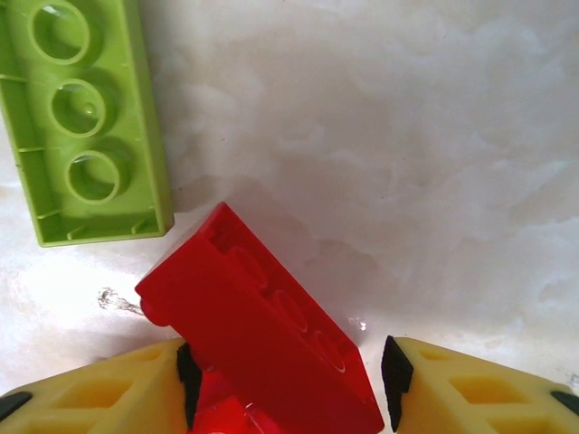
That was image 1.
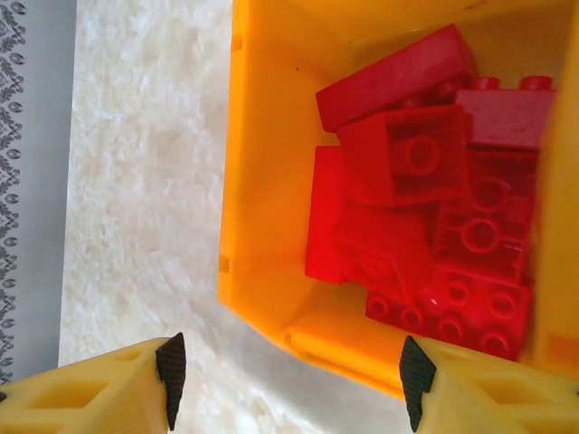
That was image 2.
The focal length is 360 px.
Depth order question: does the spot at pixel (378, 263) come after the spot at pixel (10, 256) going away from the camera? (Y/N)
N
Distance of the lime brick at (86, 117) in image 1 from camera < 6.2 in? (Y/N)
Y
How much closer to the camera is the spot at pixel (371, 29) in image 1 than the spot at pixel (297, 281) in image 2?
3.4 in
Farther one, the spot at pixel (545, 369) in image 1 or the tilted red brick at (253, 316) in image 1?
the spot at pixel (545, 369) in image 1
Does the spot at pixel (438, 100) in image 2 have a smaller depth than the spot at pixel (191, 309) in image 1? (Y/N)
N
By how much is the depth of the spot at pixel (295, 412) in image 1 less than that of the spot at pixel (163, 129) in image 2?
9.2 in
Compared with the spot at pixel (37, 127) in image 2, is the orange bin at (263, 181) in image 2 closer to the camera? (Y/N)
Y
